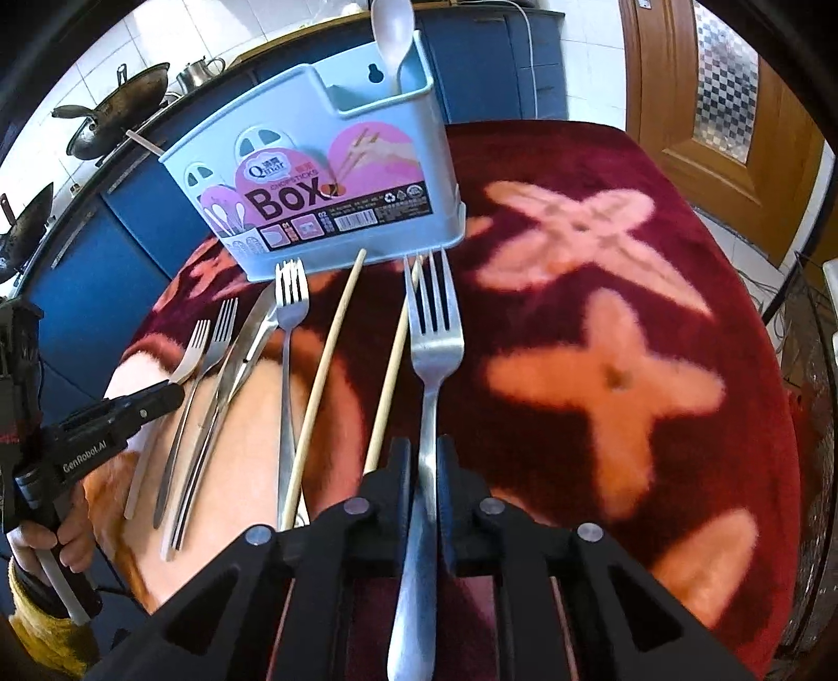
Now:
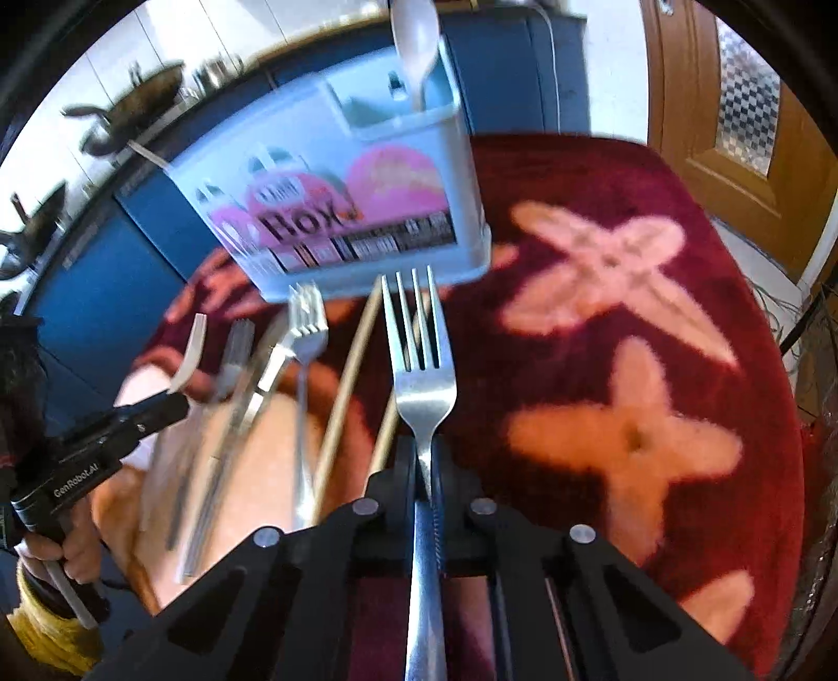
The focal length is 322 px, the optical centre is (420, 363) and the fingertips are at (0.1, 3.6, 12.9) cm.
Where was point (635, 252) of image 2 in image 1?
[604, 219]
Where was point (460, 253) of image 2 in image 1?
[435, 220]
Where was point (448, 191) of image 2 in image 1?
[422, 164]
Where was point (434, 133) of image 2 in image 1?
[409, 109]
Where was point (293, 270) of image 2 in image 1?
[277, 247]
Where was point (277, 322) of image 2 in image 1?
[261, 299]
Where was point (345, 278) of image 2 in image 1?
[327, 253]
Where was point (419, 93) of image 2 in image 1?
[396, 78]
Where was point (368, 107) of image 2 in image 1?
[349, 93]
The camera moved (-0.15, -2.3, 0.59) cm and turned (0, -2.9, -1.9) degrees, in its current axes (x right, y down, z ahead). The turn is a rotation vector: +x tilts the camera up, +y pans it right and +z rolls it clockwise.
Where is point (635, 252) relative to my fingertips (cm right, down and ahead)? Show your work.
In image 1: (604, 219)
Lens distortion: too large to triangulate
Depth ≈ 16.8 cm
Right of the camera ≈ 14.2 cm
Down from the camera ≈ -7.4 cm
From the fingertips = (right, down, depth) − fingertips = (14.2, -7.4, 16.8) − (0.1, 3.6, 12.9) = (14.1, -11.0, 3.9) cm
Would the fingertips close on that exact spot? no
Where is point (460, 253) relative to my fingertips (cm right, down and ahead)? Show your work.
In image 1: (435, 220)
Lens distortion: too large to triangulate
Depth ≈ 18.0 cm
Right of the camera ≈ 2.3 cm
Down from the camera ≈ -6.5 cm
From the fingertips = (right, down, depth) − fingertips = (2.3, -6.5, 18.0) − (0.1, 3.6, 12.9) = (2.2, -10.1, 5.1) cm
Would the fingertips close on that exact spot? no
